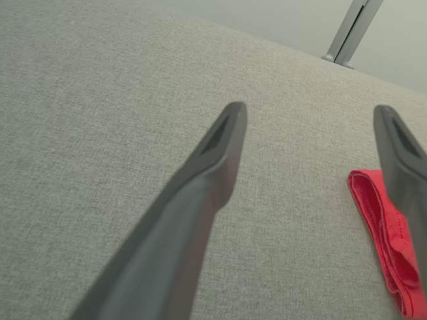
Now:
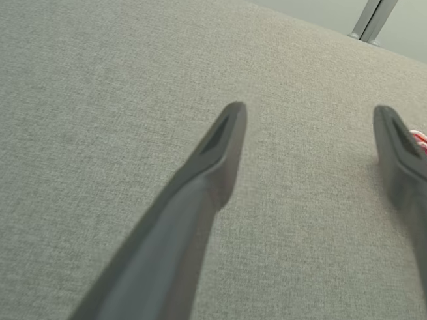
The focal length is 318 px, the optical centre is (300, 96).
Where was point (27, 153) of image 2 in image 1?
out of view
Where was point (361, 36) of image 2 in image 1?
[336, 58]
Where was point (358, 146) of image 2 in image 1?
[323, 167]
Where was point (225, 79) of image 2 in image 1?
[191, 102]
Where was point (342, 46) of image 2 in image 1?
[313, 68]
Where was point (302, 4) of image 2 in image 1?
[277, 26]
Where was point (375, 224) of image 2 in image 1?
[338, 245]
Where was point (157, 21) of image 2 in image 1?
[124, 45]
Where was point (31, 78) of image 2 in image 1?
out of view
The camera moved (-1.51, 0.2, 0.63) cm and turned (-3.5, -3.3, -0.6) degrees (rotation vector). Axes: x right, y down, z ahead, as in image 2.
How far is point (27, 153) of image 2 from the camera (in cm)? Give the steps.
Match in image 1: out of view, so can't triangulate
Depth ≈ 19.2 cm
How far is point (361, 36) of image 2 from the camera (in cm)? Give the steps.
Match in image 1: (336, 58)
Lens distortion: small
Without the rotation = (336, 58) rotated by (3.5, 3.3, 0.6) degrees = (356, 38)
Disparity in x = 356 - 361 = -5 px, too small to triangulate
Depth ≈ 91.6 cm
